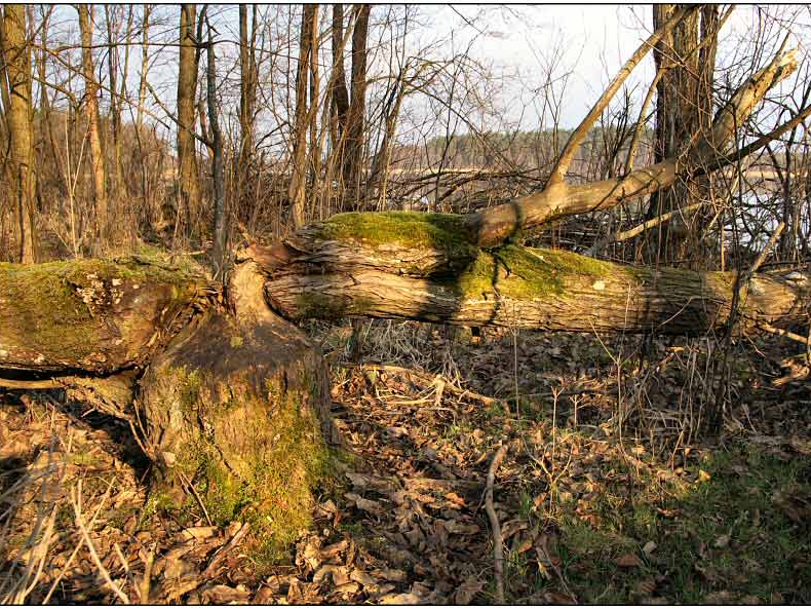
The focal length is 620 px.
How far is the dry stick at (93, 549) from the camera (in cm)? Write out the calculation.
Edge pixels: (73, 487), (122, 603)
Physical span ≈ 36.0 cm
Span in the image = √((122 − 73)² + (603 − 487)²) = 126 px
Depth = focal length × physical span ÷ span in the image = 620 × 36.0 ÷ 126 = 177.1 cm
